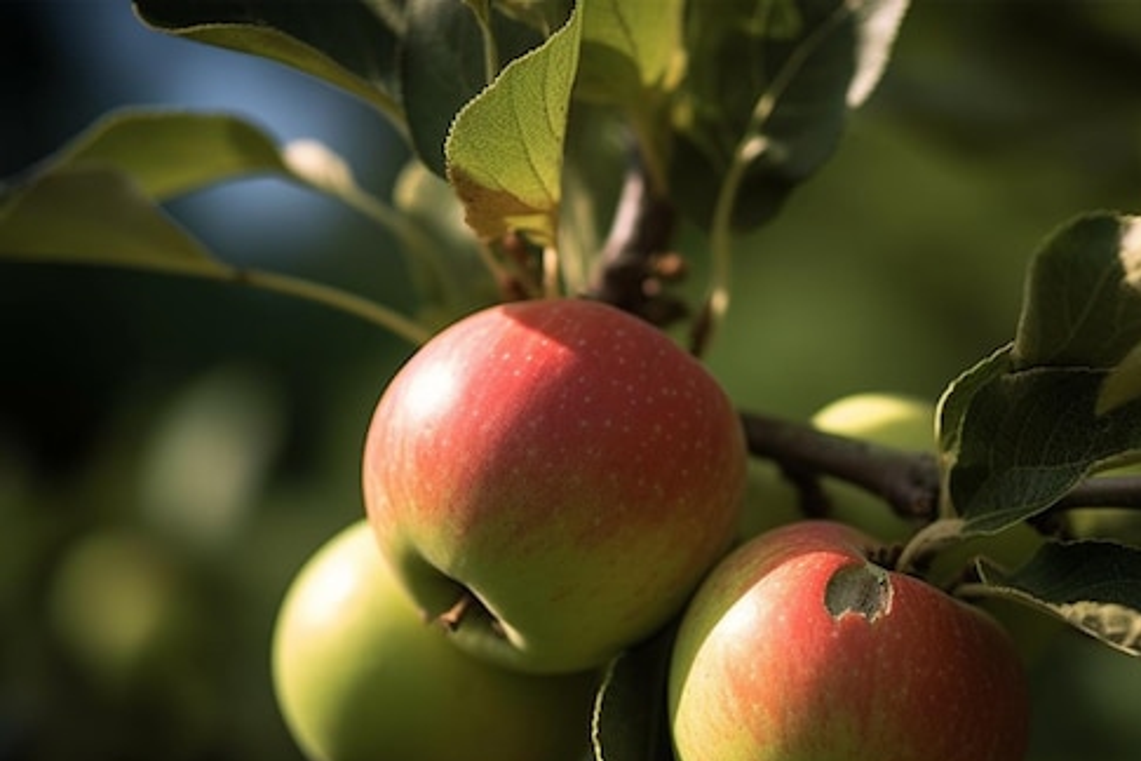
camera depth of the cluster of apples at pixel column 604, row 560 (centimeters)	51
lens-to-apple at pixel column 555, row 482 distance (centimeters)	50
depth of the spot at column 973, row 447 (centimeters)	50
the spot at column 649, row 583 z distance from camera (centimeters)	52
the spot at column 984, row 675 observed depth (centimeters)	50
